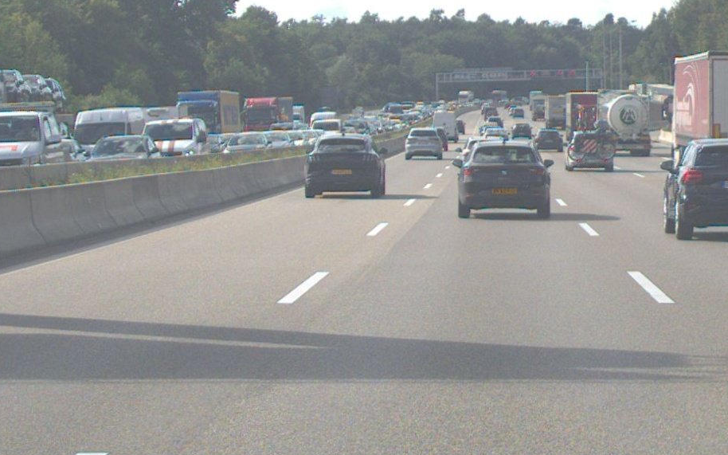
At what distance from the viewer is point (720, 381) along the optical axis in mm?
16991

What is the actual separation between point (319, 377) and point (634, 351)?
295cm

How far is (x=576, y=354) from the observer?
62.6ft

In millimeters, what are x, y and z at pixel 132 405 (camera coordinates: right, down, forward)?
(-1313, 1009, 15648)

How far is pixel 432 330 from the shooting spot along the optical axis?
21490 millimetres

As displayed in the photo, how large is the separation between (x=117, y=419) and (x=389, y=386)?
2.46 m

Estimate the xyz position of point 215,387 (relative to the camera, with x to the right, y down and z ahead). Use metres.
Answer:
(-0.91, 0.97, 16.79)

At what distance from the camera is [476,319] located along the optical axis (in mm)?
22955

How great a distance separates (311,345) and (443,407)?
4.42 metres

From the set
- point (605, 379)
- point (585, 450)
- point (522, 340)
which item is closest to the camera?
point (585, 450)

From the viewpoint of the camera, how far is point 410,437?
45.7ft

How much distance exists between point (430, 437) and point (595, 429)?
3.15 feet

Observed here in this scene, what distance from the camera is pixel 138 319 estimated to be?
2291 centimetres

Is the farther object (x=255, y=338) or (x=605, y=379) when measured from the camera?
(x=255, y=338)

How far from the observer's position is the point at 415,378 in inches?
681

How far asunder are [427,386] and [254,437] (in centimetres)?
295

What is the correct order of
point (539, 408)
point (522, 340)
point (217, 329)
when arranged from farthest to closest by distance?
point (217, 329)
point (522, 340)
point (539, 408)

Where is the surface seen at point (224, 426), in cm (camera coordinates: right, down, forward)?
(-74, 104, 1449)

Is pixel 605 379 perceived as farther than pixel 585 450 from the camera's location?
Yes

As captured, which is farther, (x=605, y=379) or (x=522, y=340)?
(x=522, y=340)

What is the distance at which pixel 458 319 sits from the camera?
22949 mm

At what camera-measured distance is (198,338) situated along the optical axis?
20726 mm

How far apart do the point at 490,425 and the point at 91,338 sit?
22.3 feet
